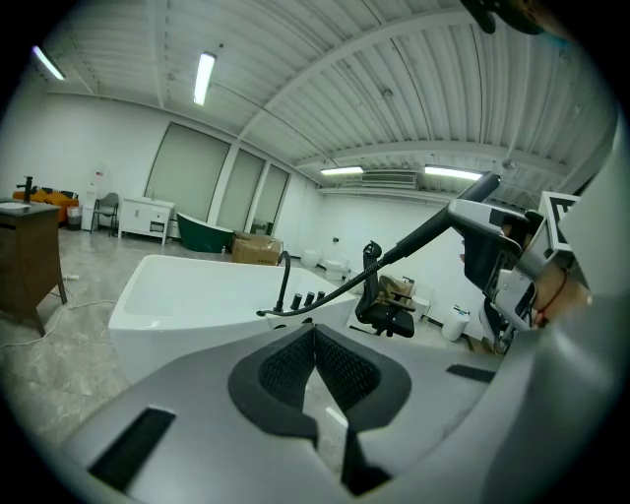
Prompt: Compared with the spot at pixel (215, 235), is the spot at pixel (272, 230) closer to the camera? Write 1 for yes and 0 for no.
Response: 0

Prompt: What's the range from the camera to the spot at pixel (225, 260)? Reply in plain English.
Response: Looks like 2.65 meters.

Prompt: Report the point-to-point distance between the spot at pixel (225, 260) and the spot at pixel (272, 230). Reply in plain English.
Response: That's roughly 1.98 meters.

